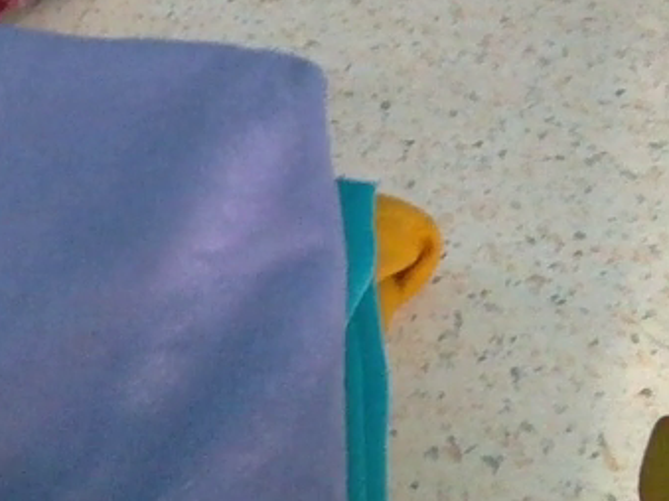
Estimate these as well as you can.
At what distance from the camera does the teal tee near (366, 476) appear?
approx. 0.127 m
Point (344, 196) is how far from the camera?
approx. 0.151 m
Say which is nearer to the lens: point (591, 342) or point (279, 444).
point (279, 444)
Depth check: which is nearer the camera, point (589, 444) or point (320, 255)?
point (320, 255)
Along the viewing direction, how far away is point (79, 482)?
approx. 0.098 m
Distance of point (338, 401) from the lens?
approx. 0.112 m
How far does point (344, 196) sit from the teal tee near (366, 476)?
approx. 0.052 m
